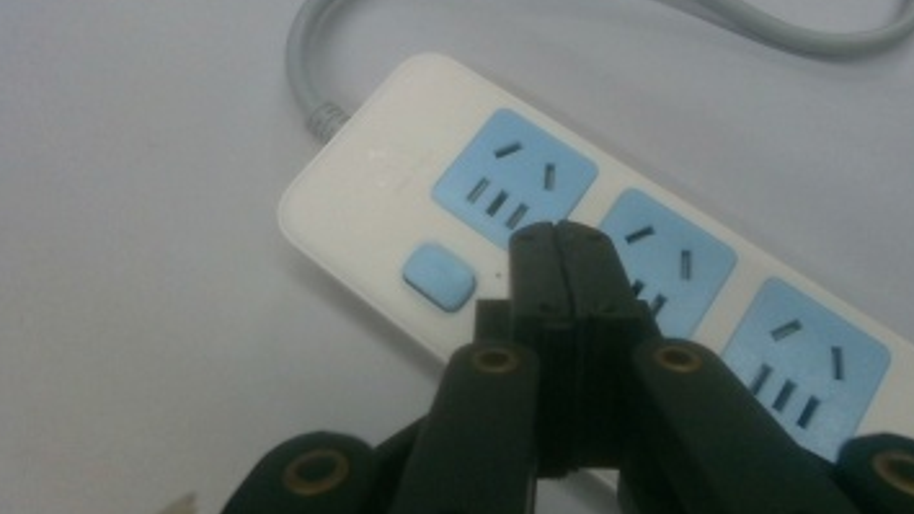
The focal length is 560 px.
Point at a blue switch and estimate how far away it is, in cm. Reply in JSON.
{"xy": [437, 275], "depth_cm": 14.3}
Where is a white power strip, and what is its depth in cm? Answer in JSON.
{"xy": [664, 262], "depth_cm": 14.3}
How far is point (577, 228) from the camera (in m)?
0.12
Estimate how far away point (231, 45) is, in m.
0.20
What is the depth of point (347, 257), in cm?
14.6
